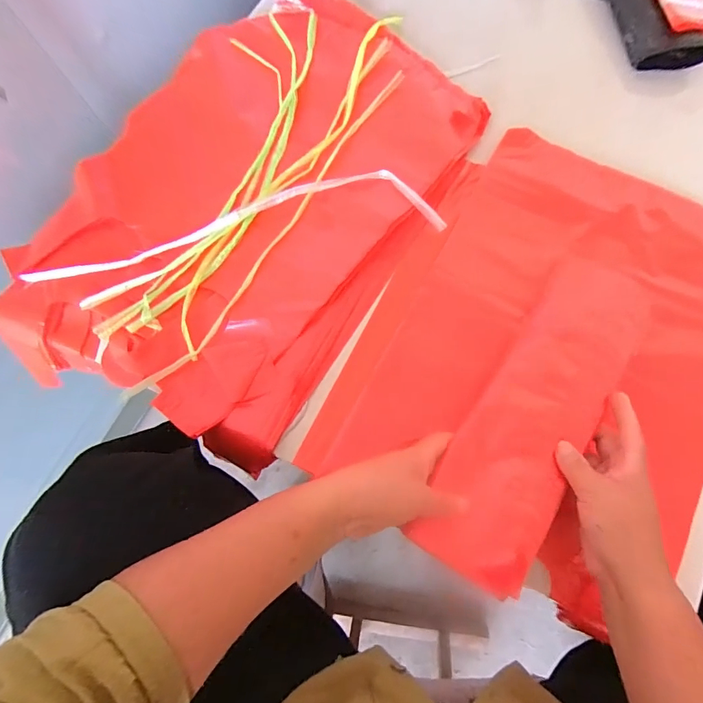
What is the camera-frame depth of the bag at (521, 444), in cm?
39.5
